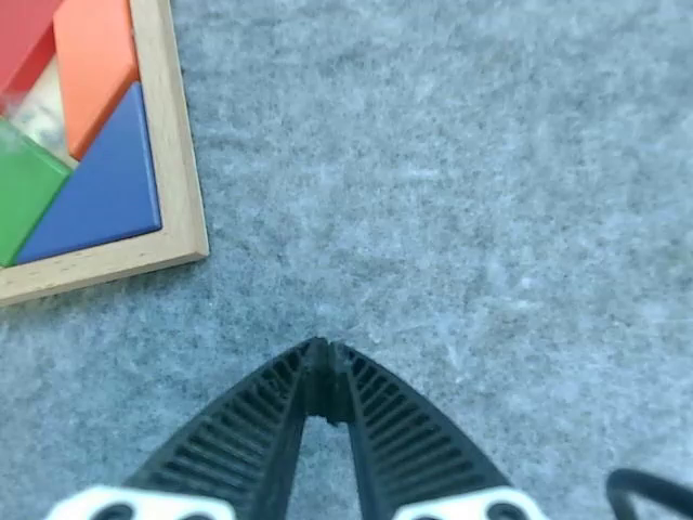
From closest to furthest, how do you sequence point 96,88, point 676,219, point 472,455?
point 472,455 → point 676,219 → point 96,88

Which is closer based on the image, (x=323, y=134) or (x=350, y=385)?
(x=350, y=385)

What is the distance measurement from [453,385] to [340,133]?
0.08 m

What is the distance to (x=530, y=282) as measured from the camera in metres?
0.13

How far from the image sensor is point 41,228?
0.15 m

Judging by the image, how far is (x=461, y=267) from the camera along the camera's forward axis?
136 mm

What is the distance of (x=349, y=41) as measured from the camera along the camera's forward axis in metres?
0.15

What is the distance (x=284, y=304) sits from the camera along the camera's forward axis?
14.2cm

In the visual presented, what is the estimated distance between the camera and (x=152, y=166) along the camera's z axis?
14.6cm

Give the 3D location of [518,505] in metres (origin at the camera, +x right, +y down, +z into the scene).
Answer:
(0.024, 0.037, 0.074)

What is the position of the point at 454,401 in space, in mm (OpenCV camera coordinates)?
(25, 38, 131)

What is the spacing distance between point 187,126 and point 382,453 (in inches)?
4.53

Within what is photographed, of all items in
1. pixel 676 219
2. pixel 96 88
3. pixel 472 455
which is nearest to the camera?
pixel 472 455

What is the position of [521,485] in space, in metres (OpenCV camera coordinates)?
(0.041, 0.058, 0.125)

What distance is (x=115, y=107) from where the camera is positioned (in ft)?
0.49

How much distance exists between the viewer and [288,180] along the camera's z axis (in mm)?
147

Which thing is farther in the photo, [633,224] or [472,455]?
[633,224]

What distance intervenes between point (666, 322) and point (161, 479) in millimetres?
123

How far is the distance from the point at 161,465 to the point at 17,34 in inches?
6.04

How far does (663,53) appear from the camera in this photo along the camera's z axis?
136 mm

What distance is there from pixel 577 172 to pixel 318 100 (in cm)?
7.8

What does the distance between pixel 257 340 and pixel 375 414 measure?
0.181 ft

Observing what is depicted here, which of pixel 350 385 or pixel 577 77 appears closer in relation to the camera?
pixel 350 385
